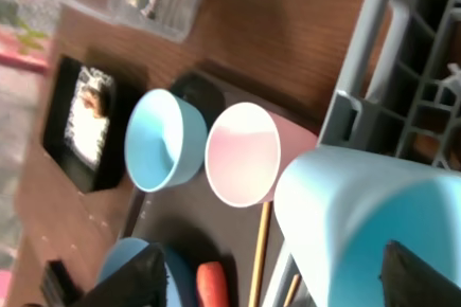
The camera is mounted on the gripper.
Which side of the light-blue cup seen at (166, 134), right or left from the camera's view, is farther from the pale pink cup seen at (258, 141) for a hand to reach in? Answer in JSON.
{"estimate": "left"}
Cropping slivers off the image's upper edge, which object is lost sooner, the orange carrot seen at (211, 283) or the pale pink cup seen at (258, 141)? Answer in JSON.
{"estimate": "the pale pink cup"}
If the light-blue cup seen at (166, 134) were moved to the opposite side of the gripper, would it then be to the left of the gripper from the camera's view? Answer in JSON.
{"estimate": "no"}
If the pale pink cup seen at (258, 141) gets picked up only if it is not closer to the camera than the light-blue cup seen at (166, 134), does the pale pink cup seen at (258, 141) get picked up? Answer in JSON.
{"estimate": "no"}
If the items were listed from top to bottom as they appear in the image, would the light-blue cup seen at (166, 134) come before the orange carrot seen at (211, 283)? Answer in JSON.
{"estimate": "yes"}
